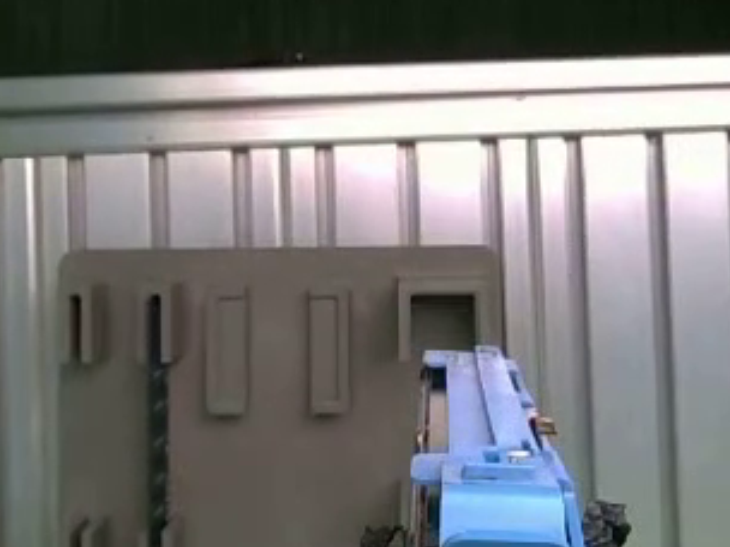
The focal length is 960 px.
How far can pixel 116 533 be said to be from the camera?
0.46 m

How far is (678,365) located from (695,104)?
0.412ft

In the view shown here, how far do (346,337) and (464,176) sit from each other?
0.307 ft

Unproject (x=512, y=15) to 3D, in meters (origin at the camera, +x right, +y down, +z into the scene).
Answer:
(0.195, -0.340, 1.220)

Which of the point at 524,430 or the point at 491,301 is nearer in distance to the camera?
the point at 524,430

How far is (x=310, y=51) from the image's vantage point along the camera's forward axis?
1238 mm

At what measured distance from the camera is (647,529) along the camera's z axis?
46.0 centimetres

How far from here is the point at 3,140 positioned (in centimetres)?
45.9

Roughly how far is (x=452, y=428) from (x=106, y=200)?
305 mm

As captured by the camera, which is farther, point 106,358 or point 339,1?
point 339,1

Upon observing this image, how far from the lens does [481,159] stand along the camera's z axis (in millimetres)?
450

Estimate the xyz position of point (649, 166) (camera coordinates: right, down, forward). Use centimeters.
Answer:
(13.7, -5.1, 44.7)

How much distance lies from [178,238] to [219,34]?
2.768 feet

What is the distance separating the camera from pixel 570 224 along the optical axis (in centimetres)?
45.1

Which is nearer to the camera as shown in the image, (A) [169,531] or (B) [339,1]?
(A) [169,531]

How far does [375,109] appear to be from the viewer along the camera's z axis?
45.0 centimetres

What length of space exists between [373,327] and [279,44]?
0.86 meters

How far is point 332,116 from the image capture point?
451 millimetres

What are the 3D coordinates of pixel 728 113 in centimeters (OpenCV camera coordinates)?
(17.5, -7.6, 44.3)

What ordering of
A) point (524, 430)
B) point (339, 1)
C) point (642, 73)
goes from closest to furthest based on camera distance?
1. point (524, 430)
2. point (642, 73)
3. point (339, 1)

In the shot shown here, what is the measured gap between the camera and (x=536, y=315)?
454 millimetres

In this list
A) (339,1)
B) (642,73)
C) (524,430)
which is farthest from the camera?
(339,1)

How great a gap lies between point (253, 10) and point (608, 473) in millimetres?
932
